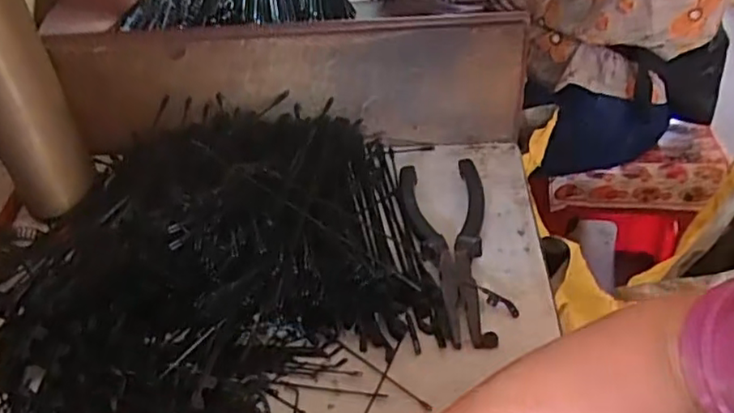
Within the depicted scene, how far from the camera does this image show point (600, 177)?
3.198 ft

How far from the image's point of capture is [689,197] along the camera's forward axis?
3.103 ft

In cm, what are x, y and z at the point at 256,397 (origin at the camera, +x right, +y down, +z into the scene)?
(-6.5, 11.3, 37.0)

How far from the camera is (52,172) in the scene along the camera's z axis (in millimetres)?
510

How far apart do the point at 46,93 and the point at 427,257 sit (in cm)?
31.9

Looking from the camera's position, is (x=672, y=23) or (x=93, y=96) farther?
(x=672, y=23)

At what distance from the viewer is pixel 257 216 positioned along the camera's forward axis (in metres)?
0.41

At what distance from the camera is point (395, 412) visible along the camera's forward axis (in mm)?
356

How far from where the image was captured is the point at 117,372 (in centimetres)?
37.2

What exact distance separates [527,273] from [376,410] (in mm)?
152

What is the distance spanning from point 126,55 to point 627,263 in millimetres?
1320

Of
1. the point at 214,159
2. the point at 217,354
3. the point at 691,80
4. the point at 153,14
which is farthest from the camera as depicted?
the point at 691,80

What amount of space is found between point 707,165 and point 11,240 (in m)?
0.92

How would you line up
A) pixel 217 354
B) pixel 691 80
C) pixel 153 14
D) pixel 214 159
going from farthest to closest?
pixel 691 80, pixel 153 14, pixel 214 159, pixel 217 354

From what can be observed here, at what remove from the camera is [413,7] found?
3.079 ft

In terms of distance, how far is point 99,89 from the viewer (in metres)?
0.56

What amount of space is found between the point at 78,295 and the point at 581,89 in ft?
2.35

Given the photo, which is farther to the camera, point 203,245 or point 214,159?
point 214,159

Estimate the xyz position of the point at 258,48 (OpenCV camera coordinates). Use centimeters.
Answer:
(-9.3, -13.4, 53.3)

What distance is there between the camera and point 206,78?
0.55m

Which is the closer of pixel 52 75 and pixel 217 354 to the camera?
pixel 217 354

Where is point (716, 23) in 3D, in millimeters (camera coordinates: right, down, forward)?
(462, -243, 827)

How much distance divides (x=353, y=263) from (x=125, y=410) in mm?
163
